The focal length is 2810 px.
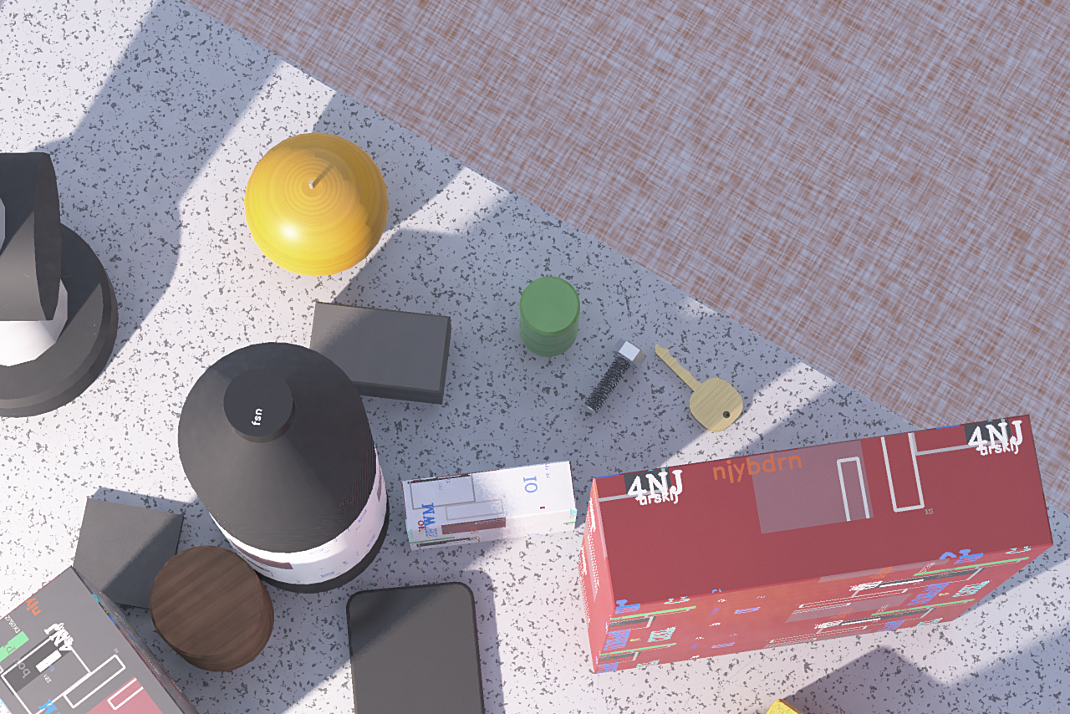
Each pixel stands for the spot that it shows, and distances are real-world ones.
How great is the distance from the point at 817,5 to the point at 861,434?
0.94 metres

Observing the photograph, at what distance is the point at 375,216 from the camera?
1502 mm

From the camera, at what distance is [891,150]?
2383mm

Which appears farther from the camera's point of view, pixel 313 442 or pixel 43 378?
pixel 43 378

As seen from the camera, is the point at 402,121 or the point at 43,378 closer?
the point at 43,378

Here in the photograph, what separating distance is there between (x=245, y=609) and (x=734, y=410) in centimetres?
29.1

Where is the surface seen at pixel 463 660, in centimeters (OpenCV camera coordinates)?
(-3.8, 16.1, 149.7)

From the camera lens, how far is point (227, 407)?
3.992ft

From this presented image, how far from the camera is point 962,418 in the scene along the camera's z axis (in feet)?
7.66

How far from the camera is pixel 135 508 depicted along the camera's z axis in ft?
4.97

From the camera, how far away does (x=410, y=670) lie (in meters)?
1.50

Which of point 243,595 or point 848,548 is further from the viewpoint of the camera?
point 243,595

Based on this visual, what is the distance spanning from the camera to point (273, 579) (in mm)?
1477

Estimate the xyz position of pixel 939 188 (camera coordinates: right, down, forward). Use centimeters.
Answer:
(34.2, -14.2, 237.6)

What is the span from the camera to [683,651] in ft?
4.78

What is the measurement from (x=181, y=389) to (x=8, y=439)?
0.10 metres

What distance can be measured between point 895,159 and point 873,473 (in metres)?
1.18
